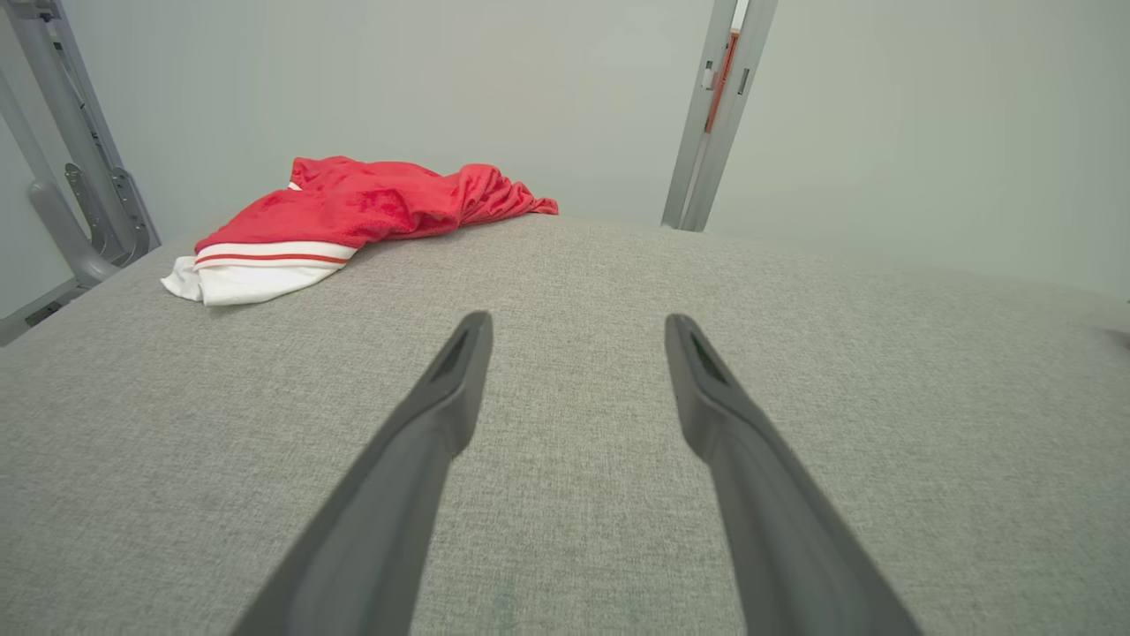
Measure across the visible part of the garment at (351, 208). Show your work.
Real span ≈ 26.0 cm
Opposite edges: (175, 261), (493, 166)
Apparent span = √((493 - 175)² + (261 - 166)²) = 332 px
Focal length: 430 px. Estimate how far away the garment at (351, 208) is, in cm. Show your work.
Distance = focal length · real span / apparent span = 430 · 26.0 / 332 = 33.7 cm
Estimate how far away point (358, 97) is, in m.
0.672
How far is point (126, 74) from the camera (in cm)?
65.6
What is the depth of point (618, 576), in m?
0.169
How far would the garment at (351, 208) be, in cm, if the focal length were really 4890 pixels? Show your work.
Distance = focal length · real span / apparent span = 4890 · 26.0 / 332 = 383.0 cm
